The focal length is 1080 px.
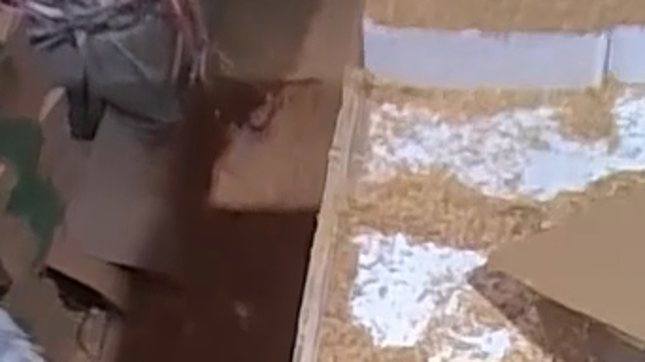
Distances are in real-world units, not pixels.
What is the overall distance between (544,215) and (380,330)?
0.190m

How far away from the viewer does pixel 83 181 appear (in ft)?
6.797

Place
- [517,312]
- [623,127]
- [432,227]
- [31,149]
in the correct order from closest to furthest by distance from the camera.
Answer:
[517,312], [432,227], [623,127], [31,149]

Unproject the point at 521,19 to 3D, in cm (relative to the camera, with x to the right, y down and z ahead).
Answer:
(20.1, -16.3, 108.4)

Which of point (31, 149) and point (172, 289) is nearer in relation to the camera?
point (31, 149)

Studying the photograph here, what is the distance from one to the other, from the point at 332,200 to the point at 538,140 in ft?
0.776

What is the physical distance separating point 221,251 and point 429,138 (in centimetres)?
119.7

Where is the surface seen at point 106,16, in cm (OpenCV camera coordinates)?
(-46.1, -35.3, 235.6)

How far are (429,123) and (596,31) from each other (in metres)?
0.199

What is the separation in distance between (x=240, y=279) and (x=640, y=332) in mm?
1430

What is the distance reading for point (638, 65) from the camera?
3.614 ft

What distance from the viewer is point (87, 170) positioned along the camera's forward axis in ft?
6.832

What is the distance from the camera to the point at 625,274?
81.0 cm

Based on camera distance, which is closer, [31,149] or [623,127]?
[623,127]

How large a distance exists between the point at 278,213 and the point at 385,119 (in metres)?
1.204

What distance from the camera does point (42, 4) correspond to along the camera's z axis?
2.372 m

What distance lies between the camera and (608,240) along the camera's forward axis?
2.869ft

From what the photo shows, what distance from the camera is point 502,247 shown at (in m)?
0.919

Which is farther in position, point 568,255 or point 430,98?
point 430,98

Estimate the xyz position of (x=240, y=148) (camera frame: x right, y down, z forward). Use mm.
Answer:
(-179, -72, 2399)

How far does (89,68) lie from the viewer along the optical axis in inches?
91.43

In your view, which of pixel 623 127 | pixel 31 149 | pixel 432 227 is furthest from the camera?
pixel 31 149

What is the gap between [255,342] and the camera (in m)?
2.012
